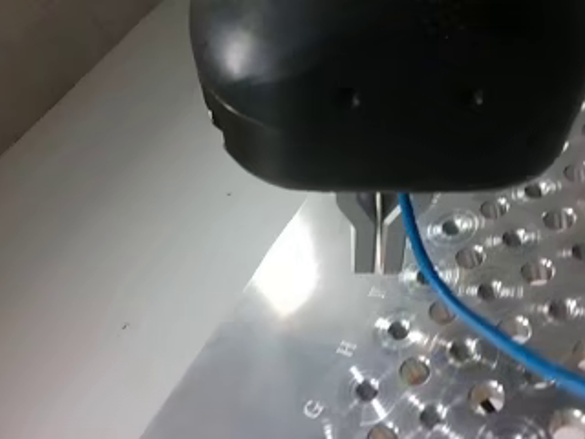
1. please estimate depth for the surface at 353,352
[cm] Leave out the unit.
16.2
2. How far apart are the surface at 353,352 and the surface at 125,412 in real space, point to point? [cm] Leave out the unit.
104.5
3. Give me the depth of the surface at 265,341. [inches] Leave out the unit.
7.0
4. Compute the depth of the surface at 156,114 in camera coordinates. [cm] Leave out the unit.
188.8
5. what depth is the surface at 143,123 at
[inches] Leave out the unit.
73.9
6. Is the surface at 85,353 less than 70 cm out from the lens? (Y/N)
N
